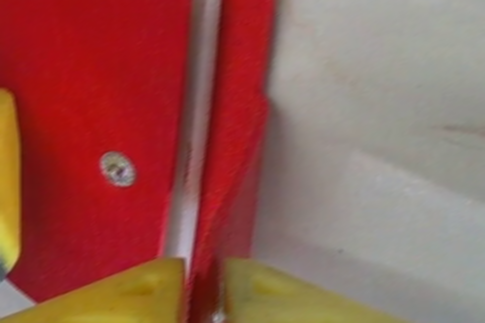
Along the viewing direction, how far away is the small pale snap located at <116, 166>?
13.1 cm
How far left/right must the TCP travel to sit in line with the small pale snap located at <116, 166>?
2.0 cm to the left
